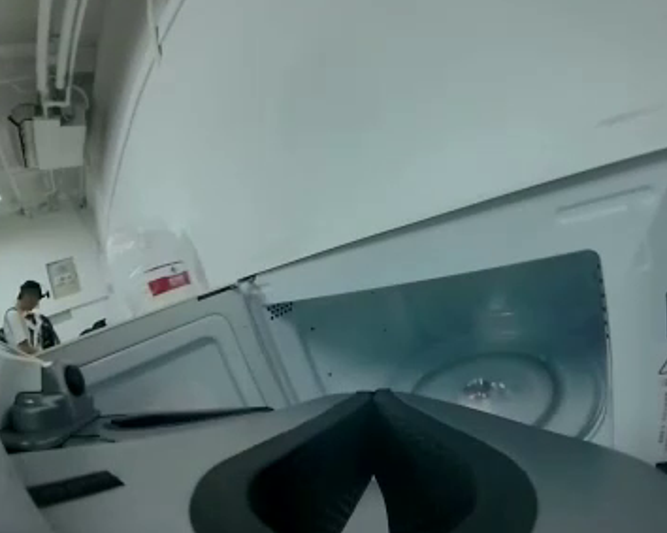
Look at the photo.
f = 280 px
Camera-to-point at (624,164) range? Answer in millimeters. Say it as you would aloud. sixty-nine millimetres
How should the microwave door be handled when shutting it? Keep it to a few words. Push it gently until it latches.
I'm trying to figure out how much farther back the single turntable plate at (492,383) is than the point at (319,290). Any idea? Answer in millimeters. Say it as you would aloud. seventy millimetres
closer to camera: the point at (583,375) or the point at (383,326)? the point at (583,375)
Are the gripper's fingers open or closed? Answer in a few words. Closed, with the tips touching.
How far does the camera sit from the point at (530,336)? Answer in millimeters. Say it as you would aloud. three hundred thirteen millimetres
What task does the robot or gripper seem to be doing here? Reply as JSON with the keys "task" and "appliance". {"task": "reaching toward or working around an open appliance", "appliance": "microwave"}
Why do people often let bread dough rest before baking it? Resting gives the yeast time to make gas, so the dough rises and the bread turns out lighter.
